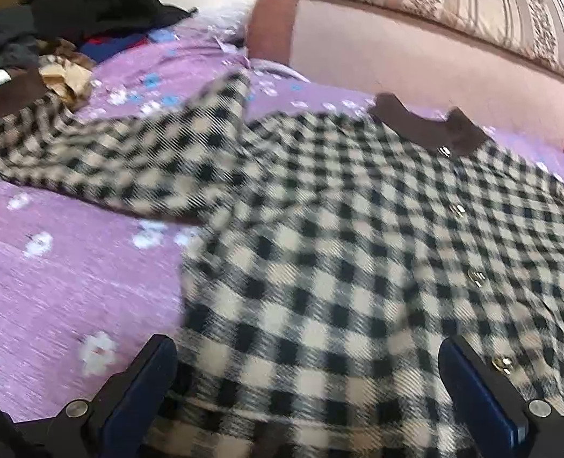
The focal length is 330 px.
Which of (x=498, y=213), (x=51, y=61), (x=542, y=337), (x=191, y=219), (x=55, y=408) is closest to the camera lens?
(x=55, y=408)

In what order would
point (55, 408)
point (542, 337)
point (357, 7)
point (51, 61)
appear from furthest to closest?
point (357, 7) → point (51, 61) → point (542, 337) → point (55, 408)

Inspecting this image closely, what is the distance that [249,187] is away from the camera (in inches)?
9.95

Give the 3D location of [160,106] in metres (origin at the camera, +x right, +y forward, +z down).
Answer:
(-0.149, 0.364, -0.150)

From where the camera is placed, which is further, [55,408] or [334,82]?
[334,82]

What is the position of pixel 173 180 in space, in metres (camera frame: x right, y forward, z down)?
(-0.081, 0.236, -0.037)

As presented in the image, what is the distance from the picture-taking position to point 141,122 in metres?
0.288

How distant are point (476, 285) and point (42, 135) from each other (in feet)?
1.489

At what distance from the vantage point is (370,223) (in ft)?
0.774

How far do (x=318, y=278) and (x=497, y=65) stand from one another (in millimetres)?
600

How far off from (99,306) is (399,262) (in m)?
0.198

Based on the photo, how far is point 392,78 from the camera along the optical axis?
0.545m

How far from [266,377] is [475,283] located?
15.6 cm

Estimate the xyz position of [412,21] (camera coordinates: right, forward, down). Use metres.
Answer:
(0.233, 0.493, -0.391)

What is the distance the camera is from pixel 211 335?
6.45 inches

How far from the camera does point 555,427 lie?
0.159 ft

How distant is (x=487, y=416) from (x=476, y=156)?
34.4cm

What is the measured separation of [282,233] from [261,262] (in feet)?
0.096

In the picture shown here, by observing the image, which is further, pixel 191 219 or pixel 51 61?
pixel 51 61

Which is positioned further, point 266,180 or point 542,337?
point 266,180

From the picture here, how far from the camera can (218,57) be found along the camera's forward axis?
54.1cm

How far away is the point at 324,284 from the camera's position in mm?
195

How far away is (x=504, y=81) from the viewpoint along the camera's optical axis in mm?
494
